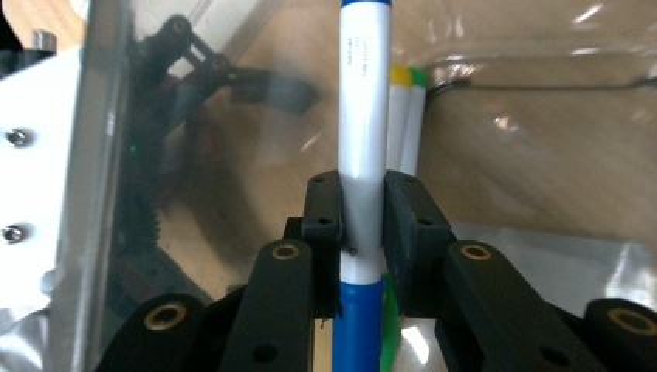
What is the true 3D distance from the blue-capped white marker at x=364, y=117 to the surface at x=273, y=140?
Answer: 105 millimetres
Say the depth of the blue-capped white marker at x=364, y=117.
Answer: 96 millimetres
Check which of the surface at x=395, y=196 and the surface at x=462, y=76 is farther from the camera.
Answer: the surface at x=462, y=76
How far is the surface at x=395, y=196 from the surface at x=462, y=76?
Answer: 92 millimetres
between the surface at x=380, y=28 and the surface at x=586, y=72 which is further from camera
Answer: the surface at x=586, y=72
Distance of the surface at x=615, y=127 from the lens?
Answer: 131 millimetres
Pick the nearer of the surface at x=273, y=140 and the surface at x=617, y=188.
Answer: the surface at x=617, y=188
